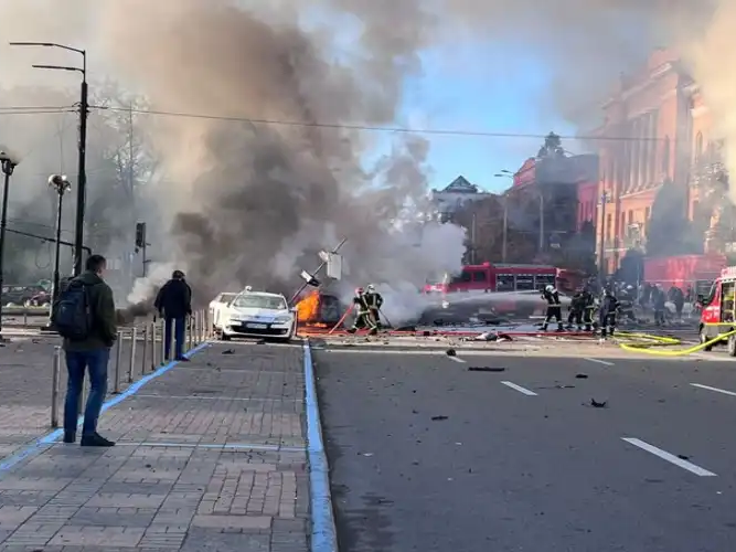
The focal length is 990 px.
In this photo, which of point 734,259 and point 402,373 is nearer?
point 402,373

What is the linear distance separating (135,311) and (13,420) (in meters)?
22.5

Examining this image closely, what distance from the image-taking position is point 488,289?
4020cm

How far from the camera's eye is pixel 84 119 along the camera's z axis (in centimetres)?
2302

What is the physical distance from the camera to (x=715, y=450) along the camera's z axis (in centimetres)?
876

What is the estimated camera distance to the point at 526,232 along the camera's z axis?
61.8 m

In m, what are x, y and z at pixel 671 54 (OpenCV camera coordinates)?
(9.72, -7.09, 31.65)

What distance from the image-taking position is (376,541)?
5609 mm

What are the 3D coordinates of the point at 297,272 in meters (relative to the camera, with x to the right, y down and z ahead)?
(-2.43, -0.13, 34.09)

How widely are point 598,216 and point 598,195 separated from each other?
127 inches

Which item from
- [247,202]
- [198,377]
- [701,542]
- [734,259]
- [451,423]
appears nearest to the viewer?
[701,542]

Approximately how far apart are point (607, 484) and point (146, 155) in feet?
140

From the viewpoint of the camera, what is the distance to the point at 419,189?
121 ft

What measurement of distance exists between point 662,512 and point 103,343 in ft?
14.5

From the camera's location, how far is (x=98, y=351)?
7.92 m

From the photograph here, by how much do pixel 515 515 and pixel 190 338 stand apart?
48.3 ft

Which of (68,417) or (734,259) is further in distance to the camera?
(734,259)

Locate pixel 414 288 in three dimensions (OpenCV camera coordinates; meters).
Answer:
(1.66, 0.45, 35.51)

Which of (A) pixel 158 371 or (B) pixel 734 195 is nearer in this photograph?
(A) pixel 158 371

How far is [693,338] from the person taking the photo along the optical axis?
3015 centimetres

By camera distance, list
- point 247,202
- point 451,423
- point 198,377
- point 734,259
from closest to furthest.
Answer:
point 451,423, point 198,377, point 247,202, point 734,259

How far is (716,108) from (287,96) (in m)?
14.3

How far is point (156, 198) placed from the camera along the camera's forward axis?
46.9 meters
